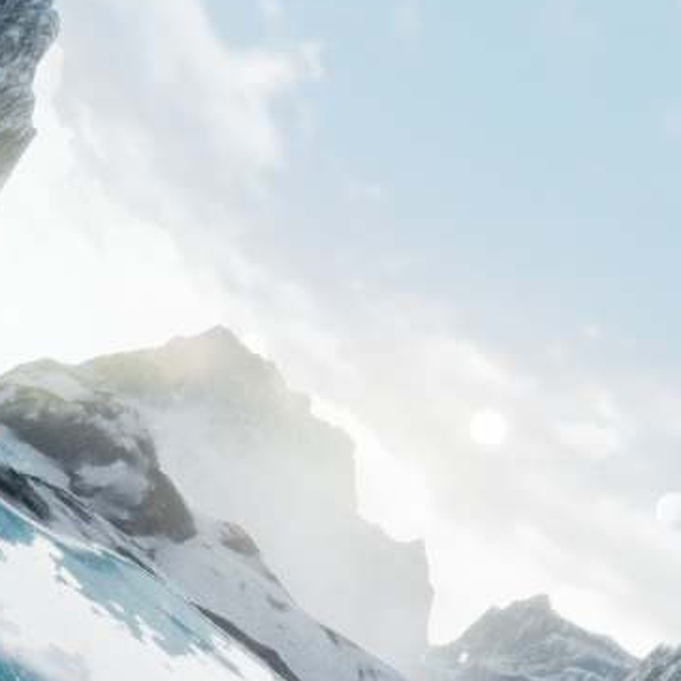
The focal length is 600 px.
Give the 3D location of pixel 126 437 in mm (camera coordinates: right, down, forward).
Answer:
(-13313, 6054, 35072)

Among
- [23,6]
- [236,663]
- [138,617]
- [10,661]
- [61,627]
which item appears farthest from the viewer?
[23,6]

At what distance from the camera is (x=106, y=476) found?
3157 centimetres

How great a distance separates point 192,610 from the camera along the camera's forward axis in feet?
74.5

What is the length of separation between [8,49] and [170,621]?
2325cm

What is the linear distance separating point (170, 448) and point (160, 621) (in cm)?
5966

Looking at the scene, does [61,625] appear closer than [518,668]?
Yes

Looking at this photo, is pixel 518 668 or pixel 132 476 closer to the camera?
pixel 132 476

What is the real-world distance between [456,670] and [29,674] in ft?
253

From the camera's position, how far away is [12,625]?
8.19m

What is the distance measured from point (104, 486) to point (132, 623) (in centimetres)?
1861

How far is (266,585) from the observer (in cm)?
3270

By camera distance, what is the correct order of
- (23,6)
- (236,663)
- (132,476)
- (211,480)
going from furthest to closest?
(211,480)
(132,476)
(23,6)
(236,663)

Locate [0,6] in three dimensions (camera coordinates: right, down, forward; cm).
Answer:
(-1403, -1363, 2337)

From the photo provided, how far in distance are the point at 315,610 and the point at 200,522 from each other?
46.4m

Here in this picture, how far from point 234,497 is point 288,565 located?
12.5 m

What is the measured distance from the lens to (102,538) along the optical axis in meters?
21.3

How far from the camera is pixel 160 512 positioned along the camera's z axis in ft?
103

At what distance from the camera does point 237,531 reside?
38.1 metres

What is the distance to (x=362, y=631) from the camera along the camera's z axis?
258 ft

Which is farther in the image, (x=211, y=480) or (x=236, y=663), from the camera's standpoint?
(x=211, y=480)

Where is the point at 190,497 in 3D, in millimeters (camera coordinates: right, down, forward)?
(-18322, 19017, 69169)

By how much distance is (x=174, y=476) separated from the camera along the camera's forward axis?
227ft
